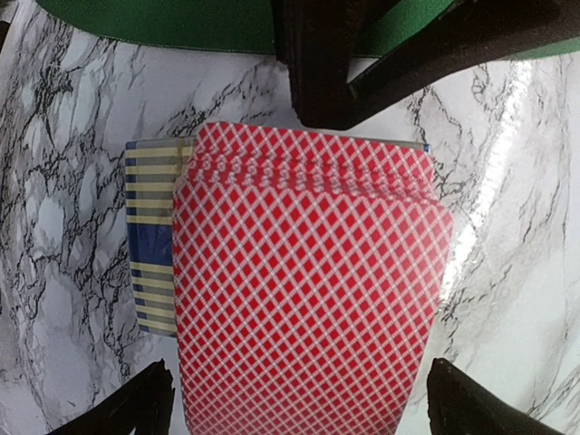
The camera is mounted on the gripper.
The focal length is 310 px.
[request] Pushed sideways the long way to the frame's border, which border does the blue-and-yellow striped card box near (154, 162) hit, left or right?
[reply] right
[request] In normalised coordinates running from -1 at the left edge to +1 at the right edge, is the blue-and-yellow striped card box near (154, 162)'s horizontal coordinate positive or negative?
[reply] negative
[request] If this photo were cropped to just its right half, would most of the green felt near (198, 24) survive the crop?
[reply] no
